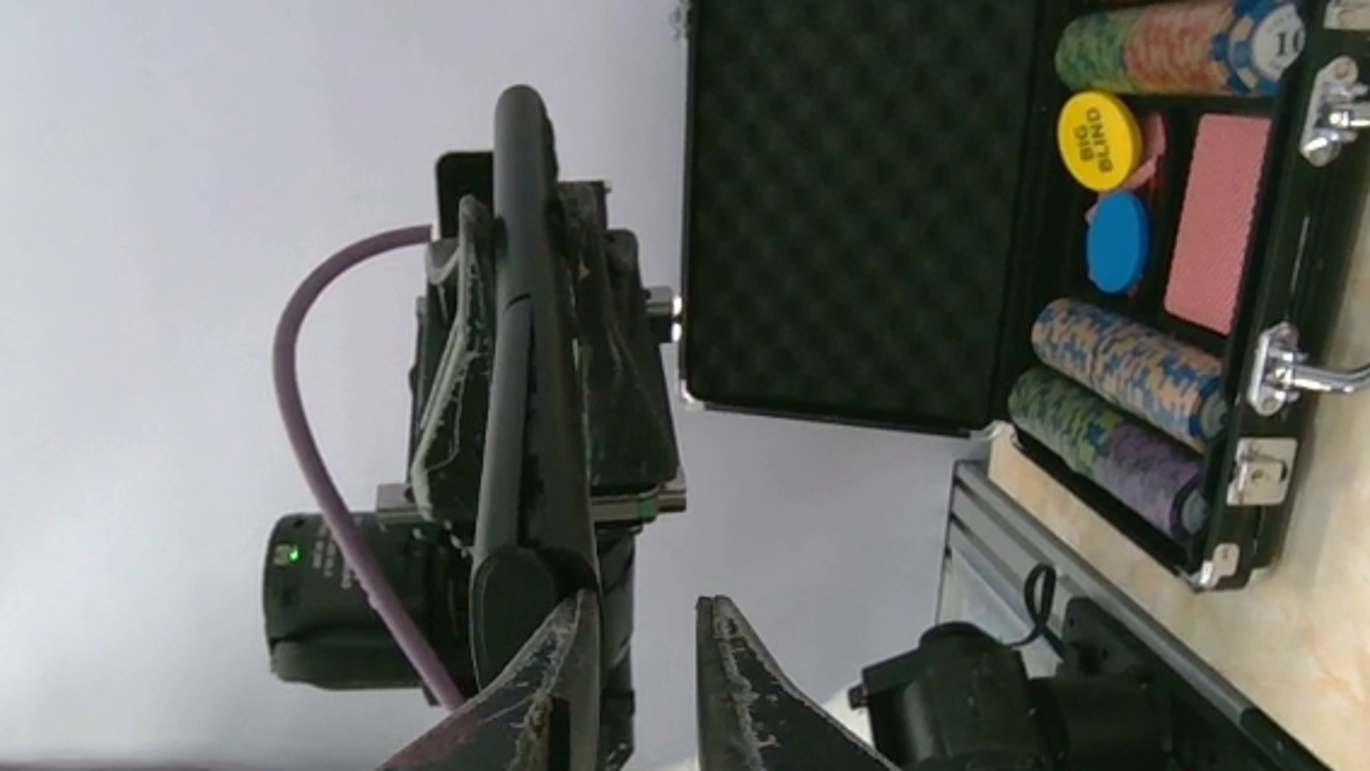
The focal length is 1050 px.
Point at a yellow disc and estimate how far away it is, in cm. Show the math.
Position in the image: (1098, 122)
Endpoints: (1100, 93), (1100, 192)
Size in the image = 192 - 93 = 99 px
Actual size: about 4.9 cm
Depth = focal length * actual size / size in the image = 1050 * 4.9 / 99 = 52.0 cm
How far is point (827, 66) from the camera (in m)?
0.608
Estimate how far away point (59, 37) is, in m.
0.652
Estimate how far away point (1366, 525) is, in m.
0.398
